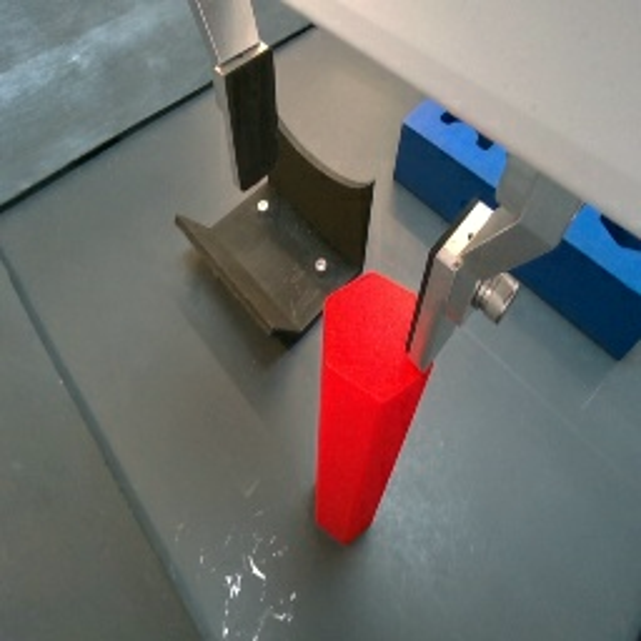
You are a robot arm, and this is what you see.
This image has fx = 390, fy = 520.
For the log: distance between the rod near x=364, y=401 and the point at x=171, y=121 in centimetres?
Best guess: 40.0 centimetres.
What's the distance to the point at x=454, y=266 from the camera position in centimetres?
It's about 10.2 centimetres away.
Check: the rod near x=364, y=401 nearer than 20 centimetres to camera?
Yes.
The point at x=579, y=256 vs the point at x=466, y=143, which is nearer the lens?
The point at x=579, y=256 is closest.
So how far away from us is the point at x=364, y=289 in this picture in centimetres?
The camera is 14.3 centimetres from the point at x=364, y=289.
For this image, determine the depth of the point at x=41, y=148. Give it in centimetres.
I'd estimate 38.2 centimetres.
